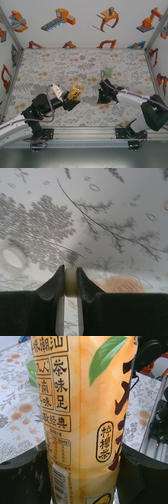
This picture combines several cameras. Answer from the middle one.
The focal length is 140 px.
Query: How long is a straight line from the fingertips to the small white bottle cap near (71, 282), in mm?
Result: 21 millimetres.
